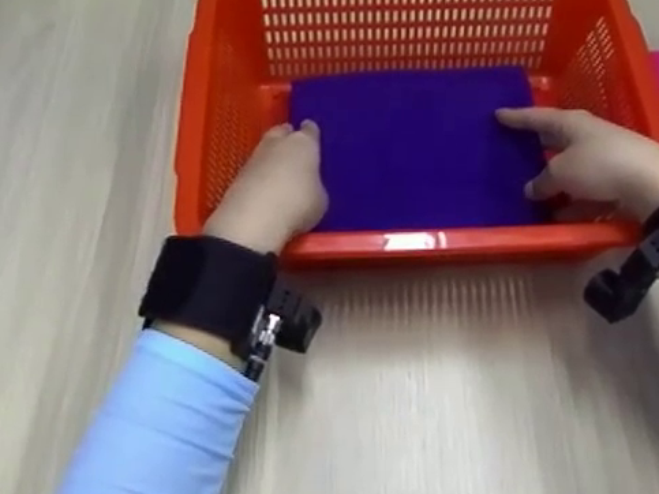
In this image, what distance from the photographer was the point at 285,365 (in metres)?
0.544

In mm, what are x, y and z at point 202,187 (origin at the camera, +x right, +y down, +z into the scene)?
(-87, -41, 497)

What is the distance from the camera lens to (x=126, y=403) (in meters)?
0.386

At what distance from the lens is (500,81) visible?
1.921ft

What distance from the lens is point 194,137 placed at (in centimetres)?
51.2

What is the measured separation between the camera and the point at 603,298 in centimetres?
45.2

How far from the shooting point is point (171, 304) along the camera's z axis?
0.406m

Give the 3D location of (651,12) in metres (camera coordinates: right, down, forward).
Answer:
(0.326, -0.238, 0.705)

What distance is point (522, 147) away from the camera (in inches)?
21.77

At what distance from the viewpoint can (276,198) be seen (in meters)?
0.438

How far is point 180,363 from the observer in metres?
0.392
